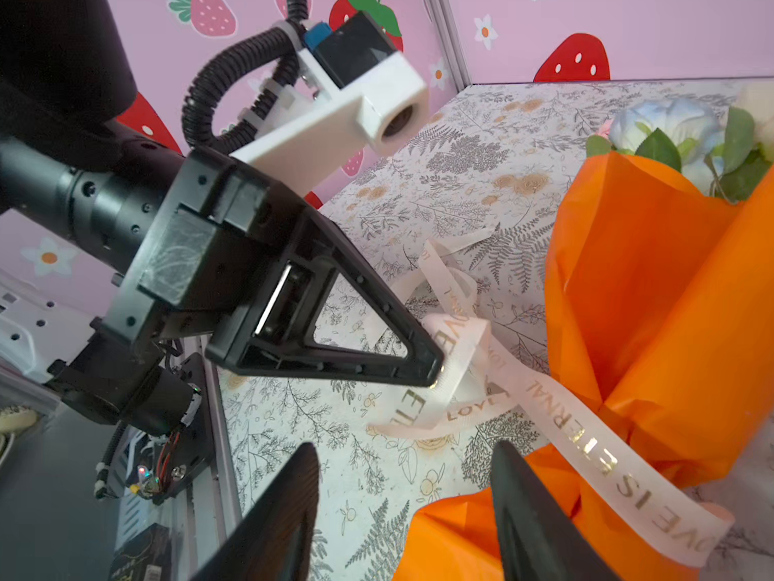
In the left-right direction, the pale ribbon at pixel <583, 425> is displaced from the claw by 9.2 centimetres to the right.
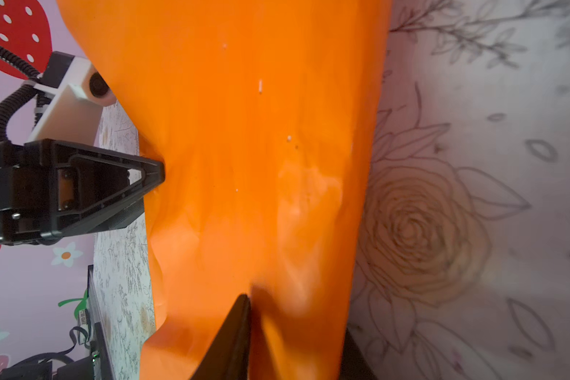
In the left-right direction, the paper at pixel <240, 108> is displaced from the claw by 1.4 centimetres to the left.
